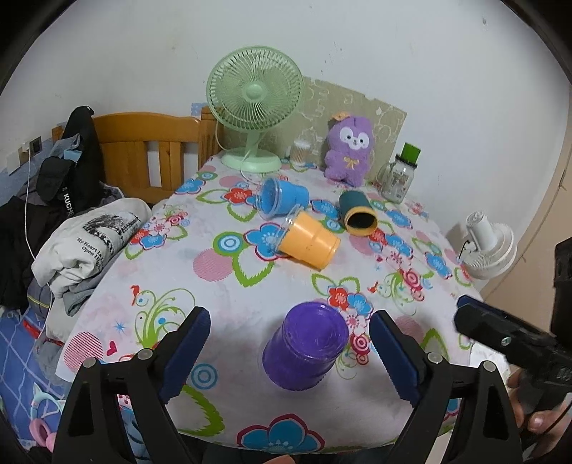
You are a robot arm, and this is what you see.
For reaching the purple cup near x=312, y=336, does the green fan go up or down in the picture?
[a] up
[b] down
b
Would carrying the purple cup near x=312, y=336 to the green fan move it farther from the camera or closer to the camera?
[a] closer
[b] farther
b
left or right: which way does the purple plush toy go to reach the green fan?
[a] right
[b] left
b
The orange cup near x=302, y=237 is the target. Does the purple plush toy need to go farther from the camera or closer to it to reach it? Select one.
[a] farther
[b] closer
b
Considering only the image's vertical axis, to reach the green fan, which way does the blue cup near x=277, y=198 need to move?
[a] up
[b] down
a
